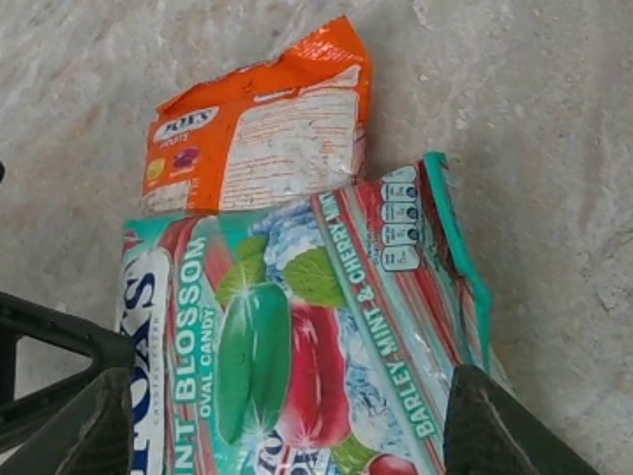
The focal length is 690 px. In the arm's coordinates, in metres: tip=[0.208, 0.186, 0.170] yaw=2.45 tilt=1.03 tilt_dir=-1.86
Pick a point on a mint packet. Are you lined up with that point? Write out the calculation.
Mint packet: at (297, 382)
Where the gripper would land if lowered vertically: (575, 450)
Gap right in the image ≈ -0.066 m
Gap up in the image ≈ 0.019 m
Image right, in the arm's axes = (cos(yaw), sin(yaw)) = (cos(2.45), sin(2.45)) = (-0.770, 0.638)
Image up, in the arm's axes = (-sin(yaw), cos(yaw)) = (-0.638, -0.770)
Move = gap right · image right + gap up · image up = -0.066 · (-0.770, 0.638) + 0.019 · (-0.638, -0.770) = (0.039, -0.057) m
New position = tip + move = (0.208, 0.186) + (0.039, -0.057) = (0.247, 0.129) m
Distance to move = √(0.039² + (-0.057)²) = 0.069 m
Lined up (within 0.02 m)? 0.069 ≥ 0.02, so no
